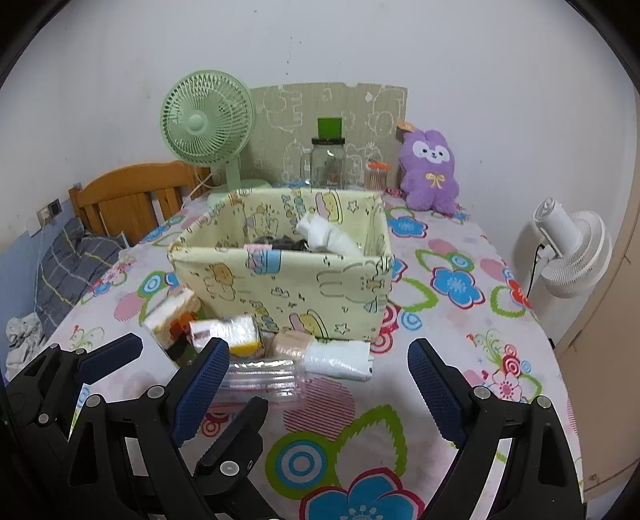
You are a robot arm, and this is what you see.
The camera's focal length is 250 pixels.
Measured from the camera, is the worktop at (x=459, y=320) farther than the purple plush toy at (x=430, y=173)?
no
Tell me how far into the scene the rolled white sock at (x=326, y=236) sits, measured from the camera. Report lengths in centimeters. Digits only.
24.4
Tell me the distance from the viewpoint to the beige roll at (x=289, y=343). Report lengths in centimeters. Digits only.
21.2
Would you say the green fan at (x=206, y=119) lies more than 70 cm from where the camera is?
no
Can you measure the fabric box at (x=288, y=288) to the folded white cloth at (x=340, y=360) (centimeters)? Digits only.
7.4
From the camera's point of view, is the fabric box at (x=288, y=288) more than 32 cm away?
no
Let me know the depth of the folded white cloth at (x=340, y=360). Report lengths in centimeters. Digits only.
19.8
